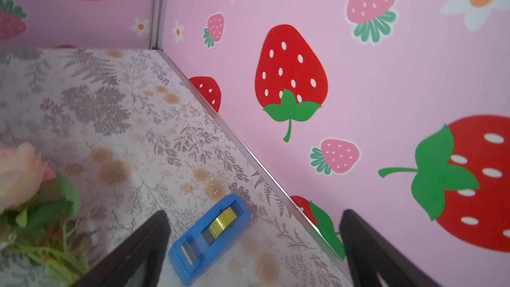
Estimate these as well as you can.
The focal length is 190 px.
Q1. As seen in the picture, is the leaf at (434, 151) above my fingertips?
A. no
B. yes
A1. B. yes

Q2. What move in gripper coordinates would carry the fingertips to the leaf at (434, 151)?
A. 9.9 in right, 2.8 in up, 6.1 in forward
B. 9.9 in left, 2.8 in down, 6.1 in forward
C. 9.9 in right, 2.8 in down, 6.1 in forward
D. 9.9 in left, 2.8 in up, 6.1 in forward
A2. C. 9.9 in right, 2.8 in down, 6.1 in forward

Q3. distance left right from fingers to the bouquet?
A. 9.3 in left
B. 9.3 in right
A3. A. 9.3 in left

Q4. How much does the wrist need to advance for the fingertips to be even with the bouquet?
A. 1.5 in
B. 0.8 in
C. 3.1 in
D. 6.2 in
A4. C. 3.1 in

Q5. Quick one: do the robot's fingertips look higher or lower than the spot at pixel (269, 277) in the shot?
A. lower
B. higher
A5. B. higher

